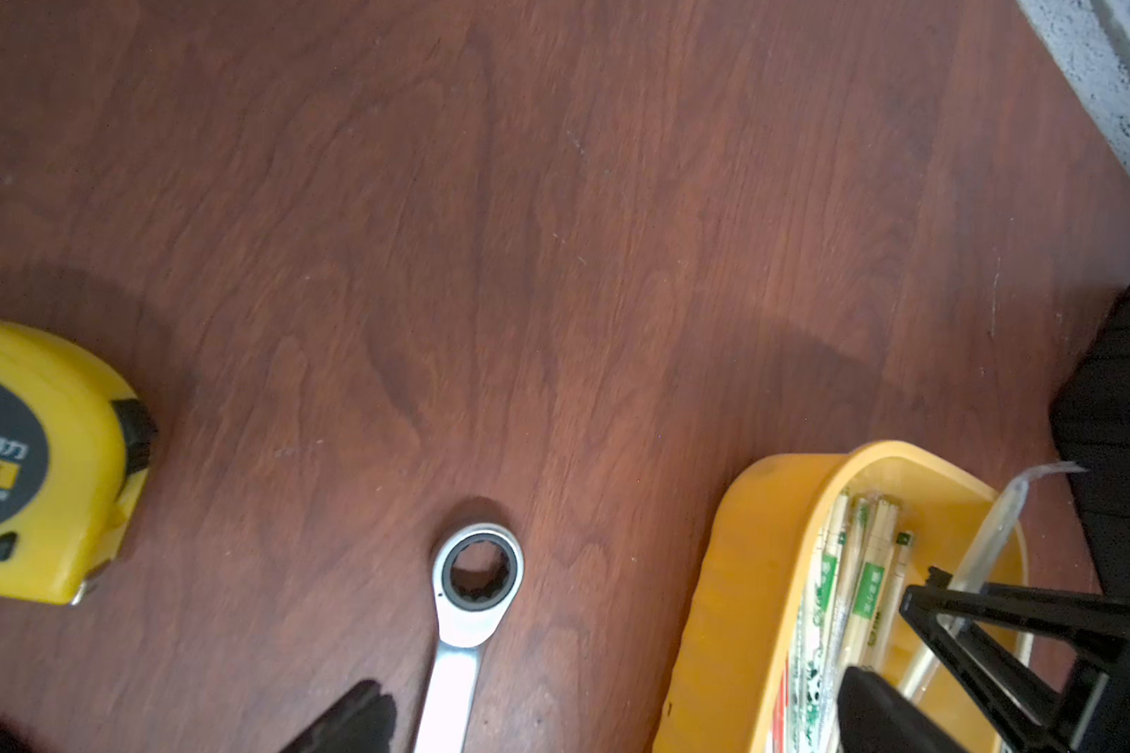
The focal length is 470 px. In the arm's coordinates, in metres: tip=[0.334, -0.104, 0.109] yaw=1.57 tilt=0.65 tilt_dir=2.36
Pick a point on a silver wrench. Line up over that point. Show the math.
Silver wrench: at (467, 593)
Where the gripper would land: (514, 559)
Offset right in the picture ≈ -0.016 m
Offset up in the picture ≈ -0.010 m
Picture right, in the arm's axes = (cos(yaw), sin(yaw)) = (cos(1.57), sin(1.57)) = (0.001, 1.000)
Picture up, in the arm's axes = (-sin(yaw), cos(yaw)) = (-1.000, 0.001)
Move = offset right * picture right + offset up * picture up = -0.016 * (0.001, 1.000) + (-0.010) * (-1.000, 0.001) = (0.010, -0.016) m
Goal = tip + move = (0.334, -0.104) + (0.010, -0.016) = (0.344, -0.120) m
Length of the move = sqrt(0.010^2 + (-0.016)^2) = 0.019 m
Lined up already (within 0.02 m)? 0.019 < 0.02, so yes
